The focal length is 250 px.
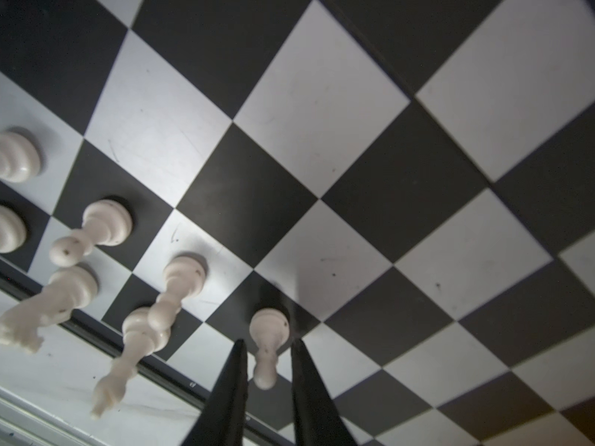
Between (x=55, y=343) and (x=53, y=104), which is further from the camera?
(x=55, y=343)

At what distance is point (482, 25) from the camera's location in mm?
66

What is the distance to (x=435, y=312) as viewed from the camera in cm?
10.3

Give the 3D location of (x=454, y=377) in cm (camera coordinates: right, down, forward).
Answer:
(6.5, 6.1, 11.9)

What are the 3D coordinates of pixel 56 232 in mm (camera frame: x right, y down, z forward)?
(-95, 4, 87)

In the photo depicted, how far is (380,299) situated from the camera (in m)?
0.101

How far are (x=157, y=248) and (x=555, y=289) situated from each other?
14.3 cm

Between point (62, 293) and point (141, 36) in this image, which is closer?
point (141, 36)

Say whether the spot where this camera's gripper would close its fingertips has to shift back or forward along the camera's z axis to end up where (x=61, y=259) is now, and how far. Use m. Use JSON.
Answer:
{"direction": "back", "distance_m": 0.032}

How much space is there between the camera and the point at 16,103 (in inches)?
2.66

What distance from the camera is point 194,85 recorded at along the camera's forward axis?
0.223ft

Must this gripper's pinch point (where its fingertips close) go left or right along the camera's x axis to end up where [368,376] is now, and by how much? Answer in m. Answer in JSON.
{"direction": "right", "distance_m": 0.044}

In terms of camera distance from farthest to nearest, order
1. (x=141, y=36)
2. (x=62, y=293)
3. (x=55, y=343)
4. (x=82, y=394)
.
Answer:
1. (x=82, y=394)
2. (x=55, y=343)
3. (x=62, y=293)
4. (x=141, y=36)

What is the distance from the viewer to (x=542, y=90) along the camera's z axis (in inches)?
2.85

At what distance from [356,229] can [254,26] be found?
2.53 inches

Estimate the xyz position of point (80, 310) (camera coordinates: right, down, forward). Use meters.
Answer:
(-0.100, 0.038, 0.104)

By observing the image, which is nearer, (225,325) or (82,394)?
(225,325)

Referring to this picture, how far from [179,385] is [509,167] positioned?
0.521 ft

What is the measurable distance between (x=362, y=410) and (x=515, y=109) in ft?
0.424

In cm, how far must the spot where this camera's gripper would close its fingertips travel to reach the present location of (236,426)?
2.5

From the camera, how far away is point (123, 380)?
8.4 cm

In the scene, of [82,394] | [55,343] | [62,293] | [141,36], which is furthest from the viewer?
[82,394]

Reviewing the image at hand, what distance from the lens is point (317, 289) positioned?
0.323 ft

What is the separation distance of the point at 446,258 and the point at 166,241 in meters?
0.100

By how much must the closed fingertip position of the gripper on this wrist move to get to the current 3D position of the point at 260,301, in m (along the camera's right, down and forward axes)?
(-0.002, -0.017, 0.005)

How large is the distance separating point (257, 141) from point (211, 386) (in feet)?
0.381

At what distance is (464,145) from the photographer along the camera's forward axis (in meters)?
0.078
